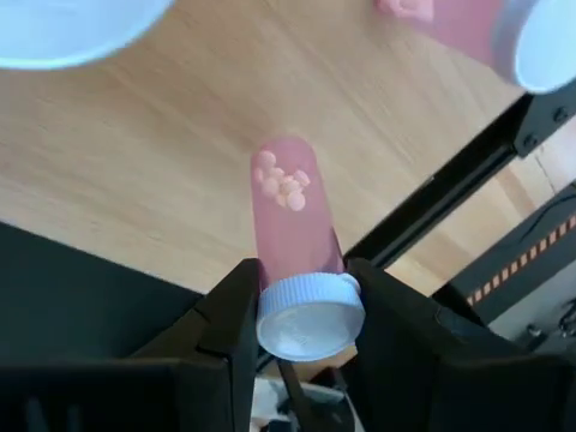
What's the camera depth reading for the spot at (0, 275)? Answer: about 18.7 centimetres
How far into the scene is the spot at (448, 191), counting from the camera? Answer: about 24.4 centimetres
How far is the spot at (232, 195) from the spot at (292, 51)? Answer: about 5.8 centimetres
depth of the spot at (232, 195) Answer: about 15.4 centimetres
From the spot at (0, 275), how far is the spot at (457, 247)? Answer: about 31.1 centimetres
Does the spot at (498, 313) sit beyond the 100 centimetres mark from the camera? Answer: yes
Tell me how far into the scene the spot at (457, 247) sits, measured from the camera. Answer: about 32.3 centimetres
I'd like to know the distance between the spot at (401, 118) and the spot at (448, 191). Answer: about 10.3 centimetres
